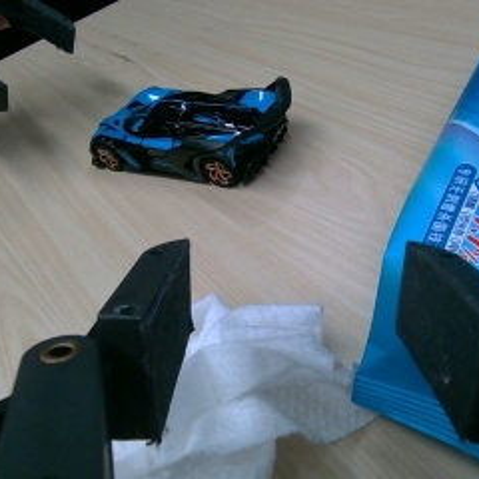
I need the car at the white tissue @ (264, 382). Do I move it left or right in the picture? right
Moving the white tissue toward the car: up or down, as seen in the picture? up
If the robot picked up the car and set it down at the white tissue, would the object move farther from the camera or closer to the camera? closer
